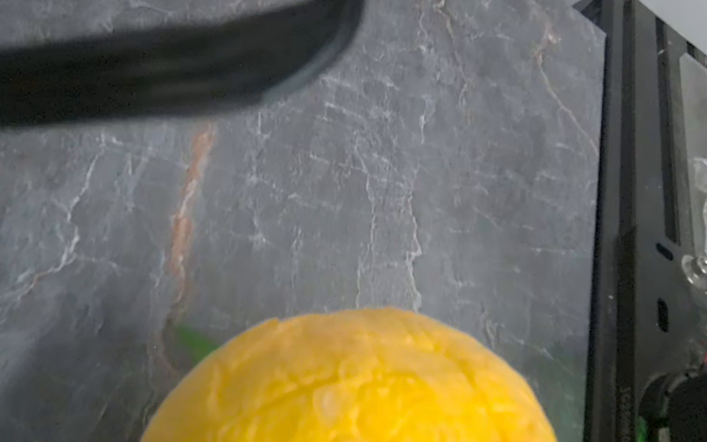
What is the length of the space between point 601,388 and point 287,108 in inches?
6.19

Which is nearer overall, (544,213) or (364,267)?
(364,267)

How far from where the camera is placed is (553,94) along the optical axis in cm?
31.6

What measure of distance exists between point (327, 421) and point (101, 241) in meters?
0.112

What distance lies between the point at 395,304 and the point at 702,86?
0.304 metres

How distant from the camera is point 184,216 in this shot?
0.183 meters

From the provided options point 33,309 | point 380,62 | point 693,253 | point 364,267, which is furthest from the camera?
point 693,253

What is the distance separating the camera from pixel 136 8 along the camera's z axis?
8.26 inches

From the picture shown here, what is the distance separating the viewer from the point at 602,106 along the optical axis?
336 millimetres

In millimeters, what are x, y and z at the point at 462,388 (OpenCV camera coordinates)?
(16, 23, 90)

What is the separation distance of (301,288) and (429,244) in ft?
0.192

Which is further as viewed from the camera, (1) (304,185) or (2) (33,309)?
(1) (304,185)

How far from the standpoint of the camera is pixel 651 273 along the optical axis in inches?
10.38

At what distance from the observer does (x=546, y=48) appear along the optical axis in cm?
33.4

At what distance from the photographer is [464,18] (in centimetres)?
30.9

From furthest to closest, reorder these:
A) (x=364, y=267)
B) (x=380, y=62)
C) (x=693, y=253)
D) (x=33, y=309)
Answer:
(x=693, y=253) → (x=380, y=62) → (x=364, y=267) → (x=33, y=309)

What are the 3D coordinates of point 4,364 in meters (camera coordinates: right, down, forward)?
(-0.085, 0.032, 0.144)

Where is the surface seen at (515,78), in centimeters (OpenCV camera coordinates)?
(8.4, -7.0, 30.6)

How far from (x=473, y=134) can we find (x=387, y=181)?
0.061 metres

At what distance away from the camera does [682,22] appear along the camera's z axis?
0.419 meters

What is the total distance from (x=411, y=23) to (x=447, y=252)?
4.54 inches

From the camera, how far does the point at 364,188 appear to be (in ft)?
0.734
